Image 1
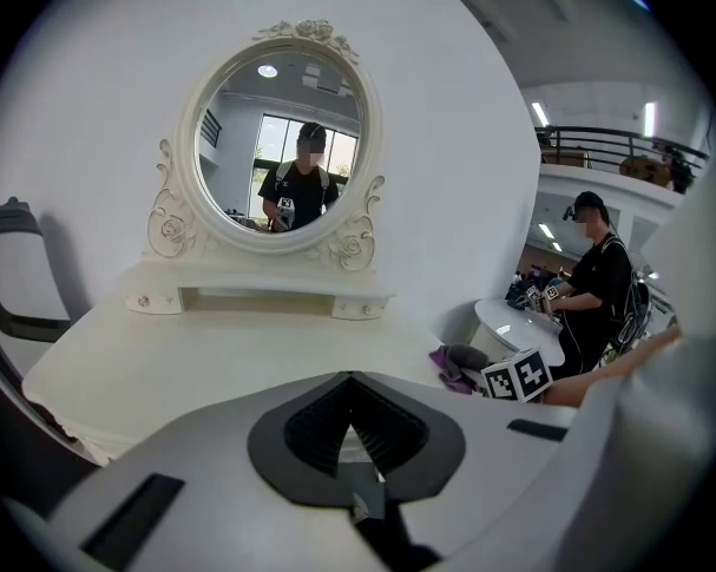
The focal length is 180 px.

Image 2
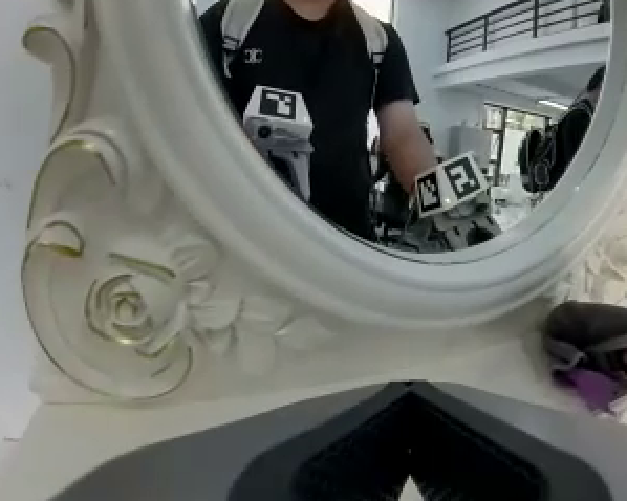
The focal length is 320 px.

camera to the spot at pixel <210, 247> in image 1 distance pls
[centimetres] 38.0 centimeters.
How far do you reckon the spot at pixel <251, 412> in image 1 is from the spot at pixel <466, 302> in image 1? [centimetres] 120.6 centimeters.
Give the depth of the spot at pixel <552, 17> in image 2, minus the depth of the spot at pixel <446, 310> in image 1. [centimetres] 210.7 centimeters.
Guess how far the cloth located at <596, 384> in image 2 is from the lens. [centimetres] 21.4 centimeters.
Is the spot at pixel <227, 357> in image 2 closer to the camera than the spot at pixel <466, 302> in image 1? Yes.
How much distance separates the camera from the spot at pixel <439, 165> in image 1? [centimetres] 55.7 centimeters.
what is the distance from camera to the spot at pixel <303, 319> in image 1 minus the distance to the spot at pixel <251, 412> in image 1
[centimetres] 39.1 centimeters.
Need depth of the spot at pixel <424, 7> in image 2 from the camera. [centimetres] 447.7 centimeters.
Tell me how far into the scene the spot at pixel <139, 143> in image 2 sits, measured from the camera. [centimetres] 16.9 centimeters.
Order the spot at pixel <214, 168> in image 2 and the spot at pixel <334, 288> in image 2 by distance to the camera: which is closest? The spot at pixel <214, 168> in image 2.
